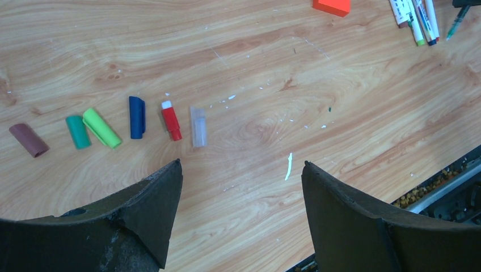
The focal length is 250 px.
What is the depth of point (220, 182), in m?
0.268
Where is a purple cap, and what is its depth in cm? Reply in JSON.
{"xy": [29, 139], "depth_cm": 21.1}
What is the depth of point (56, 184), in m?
0.222
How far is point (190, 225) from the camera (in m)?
0.255
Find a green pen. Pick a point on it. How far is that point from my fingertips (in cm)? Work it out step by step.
Where the fingertips would meet: pixel (242, 167), depth ~ 14.9 cm
Green pen: pixel (94, 122), depth ~ 22.6 cm
Ahead = object depth - fingertip depth = 22.6 - 14.9 = 7.7 cm
Right of the fingertips ~ -13.8 cm
Down from the fingertips ~ -3.2 cm
Straight-line distance = sqrt(ahead**2 + right**2 + down**2) = sqrt(7.7**2 + (-13.8)**2 + (-3.2)**2) = 16.1 cm
